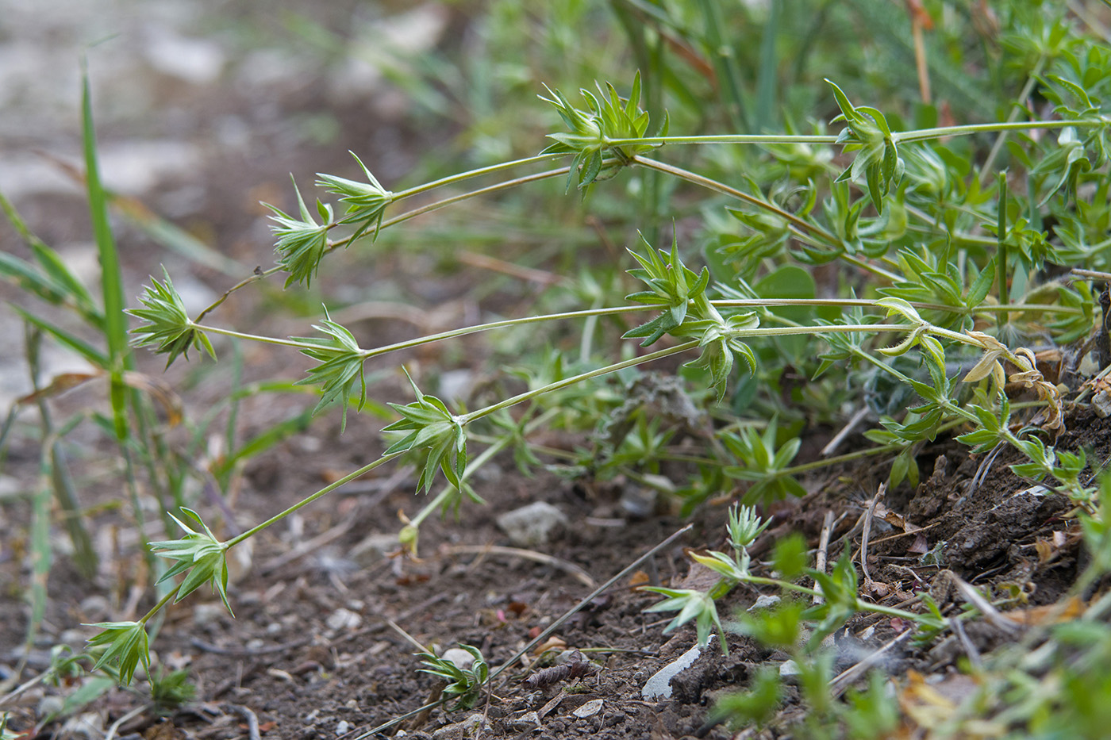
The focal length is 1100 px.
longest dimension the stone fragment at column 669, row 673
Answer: 1.4 centimetres
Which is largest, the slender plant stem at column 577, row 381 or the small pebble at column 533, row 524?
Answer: the slender plant stem
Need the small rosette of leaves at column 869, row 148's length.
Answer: 2.1 centimetres
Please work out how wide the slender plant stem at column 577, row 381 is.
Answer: 0.1 centimetres
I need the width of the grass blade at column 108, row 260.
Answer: 0.3 centimetres
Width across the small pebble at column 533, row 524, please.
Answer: 0.9 centimetres
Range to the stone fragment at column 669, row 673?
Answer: 16.6 centimetres
